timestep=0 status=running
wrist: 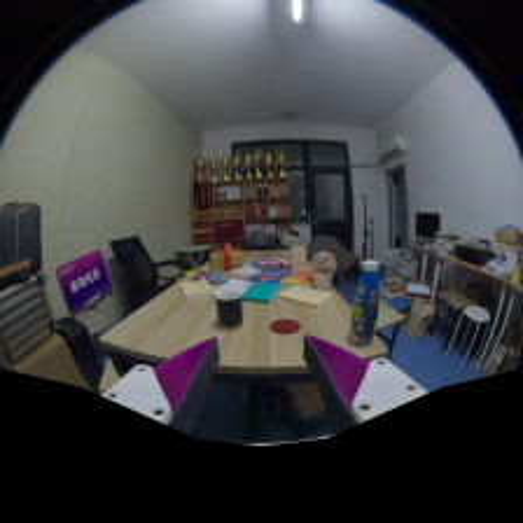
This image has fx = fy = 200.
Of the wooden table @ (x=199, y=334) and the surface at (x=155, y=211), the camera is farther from the surface at (x=155, y=211).
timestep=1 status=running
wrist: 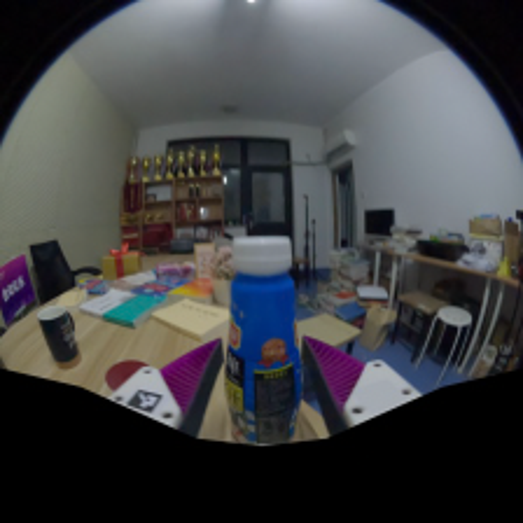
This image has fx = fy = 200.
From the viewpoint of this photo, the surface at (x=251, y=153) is 11 ft away.
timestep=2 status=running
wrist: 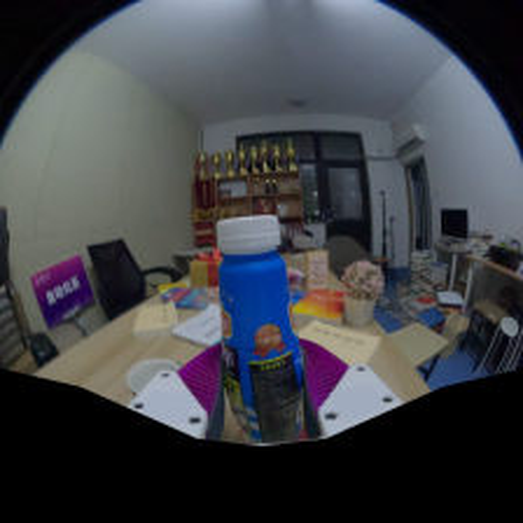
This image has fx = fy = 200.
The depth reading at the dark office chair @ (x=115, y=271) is 4 ft.
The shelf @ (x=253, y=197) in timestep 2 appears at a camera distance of 11 ft.
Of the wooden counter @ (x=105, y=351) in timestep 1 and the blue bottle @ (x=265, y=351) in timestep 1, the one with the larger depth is the wooden counter.
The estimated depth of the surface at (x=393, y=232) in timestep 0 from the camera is 12 ft.
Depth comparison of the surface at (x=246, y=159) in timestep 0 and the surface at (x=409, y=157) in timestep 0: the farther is the surface at (x=246, y=159) in timestep 0.
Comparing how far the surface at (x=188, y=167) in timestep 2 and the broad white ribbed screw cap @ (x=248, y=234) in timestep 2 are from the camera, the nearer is the broad white ribbed screw cap @ (x=248, y=234) in timestep 2.
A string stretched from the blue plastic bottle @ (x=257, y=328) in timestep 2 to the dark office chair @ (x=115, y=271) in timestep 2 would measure 6 ft.
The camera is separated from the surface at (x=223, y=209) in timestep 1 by 10 ft.
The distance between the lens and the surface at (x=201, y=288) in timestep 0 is 3 ft.
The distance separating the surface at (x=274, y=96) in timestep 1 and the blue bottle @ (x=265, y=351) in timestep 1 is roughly 11 ft.
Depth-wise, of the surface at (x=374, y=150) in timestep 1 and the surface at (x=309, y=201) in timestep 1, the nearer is the surface at (x=374, y=150) in timestep 1.
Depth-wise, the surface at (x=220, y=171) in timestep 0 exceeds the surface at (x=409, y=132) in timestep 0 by 5 ft.
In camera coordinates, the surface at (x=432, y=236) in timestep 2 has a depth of 7 ft.
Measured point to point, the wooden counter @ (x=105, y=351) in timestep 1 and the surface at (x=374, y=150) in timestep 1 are 10 ft apart.
